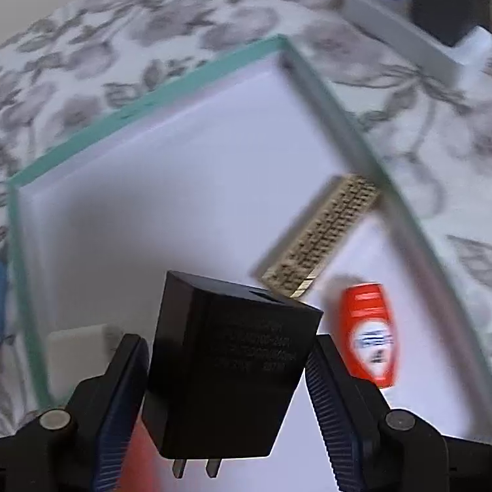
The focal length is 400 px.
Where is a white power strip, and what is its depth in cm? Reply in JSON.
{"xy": [404, 29], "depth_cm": 23.1}
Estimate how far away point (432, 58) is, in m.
0.23
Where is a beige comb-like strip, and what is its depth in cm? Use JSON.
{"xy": [323, 241], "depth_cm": 20.5}
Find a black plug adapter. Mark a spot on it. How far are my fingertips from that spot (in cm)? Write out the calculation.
Where the fingertips would meet: at (225, 348), depth ≈ 12.9 cm
Black plug adapter: at (230, 365), depth ≈ 10.2 cm
Forward = object depth − fingertip depth = 10.2 − 12.9 = -2.7 cm
Right of the fingertips ≈ 0.1 cm
Down from the fingertips ≈ -0.3 cm
Total distance = √(forward² + right² + down²) = √((-2.7)² + 0.1² + (-0.3)²) = 2.7 cm
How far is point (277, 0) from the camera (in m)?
0.30
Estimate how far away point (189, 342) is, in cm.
9.8
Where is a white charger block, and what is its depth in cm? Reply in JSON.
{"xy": [78, 353], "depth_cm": 20.8}
